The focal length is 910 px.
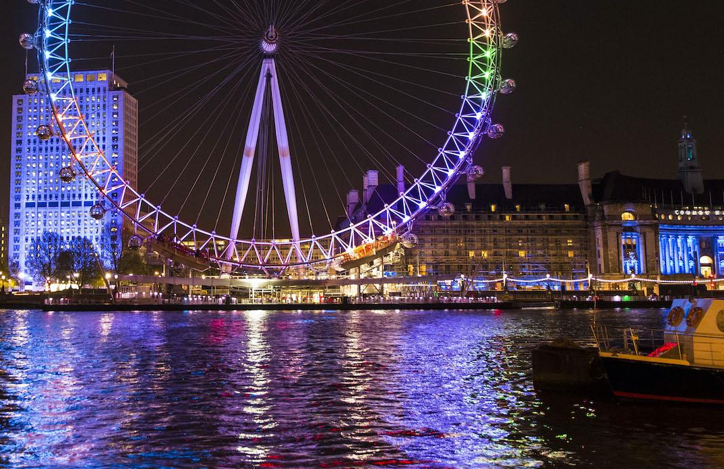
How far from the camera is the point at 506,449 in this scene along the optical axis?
72.2ft

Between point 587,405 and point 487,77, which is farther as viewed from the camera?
point 487,77

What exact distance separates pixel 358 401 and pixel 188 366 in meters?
13.9

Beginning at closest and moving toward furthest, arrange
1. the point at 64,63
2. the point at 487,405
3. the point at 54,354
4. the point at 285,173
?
the point at 487,405, the point at 54,354, the point at 64,63, the point at 285,173

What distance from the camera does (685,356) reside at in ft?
99.6

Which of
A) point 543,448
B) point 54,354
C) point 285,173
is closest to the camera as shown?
point 543,448

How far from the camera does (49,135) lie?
2394 inches

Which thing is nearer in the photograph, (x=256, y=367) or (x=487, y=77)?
(x=256, y=367)

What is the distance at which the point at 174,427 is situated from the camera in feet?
78.3

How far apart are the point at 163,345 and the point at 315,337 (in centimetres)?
1313

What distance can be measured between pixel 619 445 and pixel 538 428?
2581mm

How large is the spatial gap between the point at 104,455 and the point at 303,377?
58.3ft

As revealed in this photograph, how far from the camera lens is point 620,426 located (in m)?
26.1

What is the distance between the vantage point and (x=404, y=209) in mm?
70265

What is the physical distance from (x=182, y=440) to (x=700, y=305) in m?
17.9

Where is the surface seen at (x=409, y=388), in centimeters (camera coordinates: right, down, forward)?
(162, 552, 3382)

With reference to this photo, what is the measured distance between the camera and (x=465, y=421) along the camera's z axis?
26014mm

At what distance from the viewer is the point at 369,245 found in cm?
7269

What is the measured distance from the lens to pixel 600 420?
88.7 feet

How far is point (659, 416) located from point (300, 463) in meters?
12.9

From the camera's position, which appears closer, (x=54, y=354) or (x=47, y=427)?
(x=47, y=427)

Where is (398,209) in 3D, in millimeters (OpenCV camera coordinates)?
(2645, -1948, 70714)

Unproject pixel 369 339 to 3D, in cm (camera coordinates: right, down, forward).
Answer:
(38, 706, 6262)
